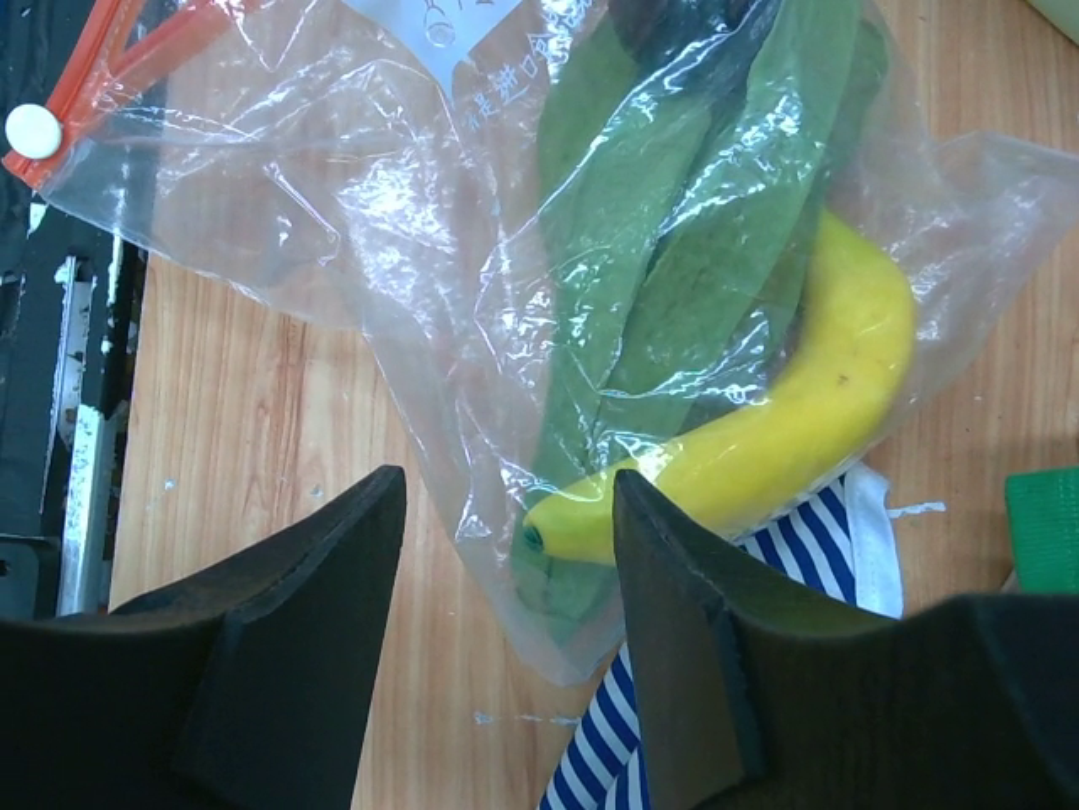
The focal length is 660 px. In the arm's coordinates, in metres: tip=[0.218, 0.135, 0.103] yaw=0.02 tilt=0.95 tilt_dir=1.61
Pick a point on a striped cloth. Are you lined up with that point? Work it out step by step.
Striped cloth: at (833, 539)
Where the gripper would land if lowered straight down: (514, 481)
Gap right in the picture ≈ 0.100 m
Gap up in the picture ≈ -0.020 m
Picture right, in the arm's axes = (cos(yaw), sin(yaw)) = (cos(0.02), sin(0.02)) = (1.000, 0.020)
Picture up, in the arm's axes = (-sin(yaw), cos(yaw)) = (-0.020, 1.000)
Move = gap right × picture right + gap up × picture up = 0.100 × (1.000, 0.020) + (-0.020) × (-0.020, 1.000) = (0.100, -0.018) m
Target = tip + move = (0.218, 0.135) + (0.100, -0.018) = (0.318, 0.117) m
Length of the move = √(0.100² + (-0.018)²) = 0.102 m
Lined up (within 0.02 m)? 0.102 ≥ 0.02, so no
